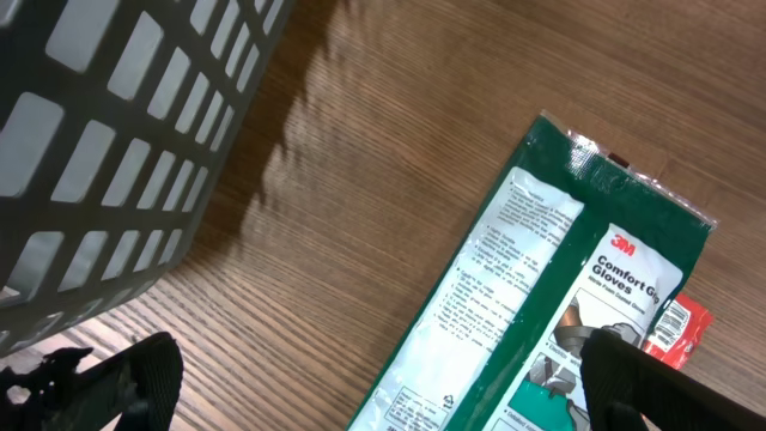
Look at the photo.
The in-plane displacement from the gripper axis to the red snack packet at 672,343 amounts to 0.186m right and 0.110m down.
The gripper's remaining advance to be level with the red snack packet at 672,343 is 0.116m.
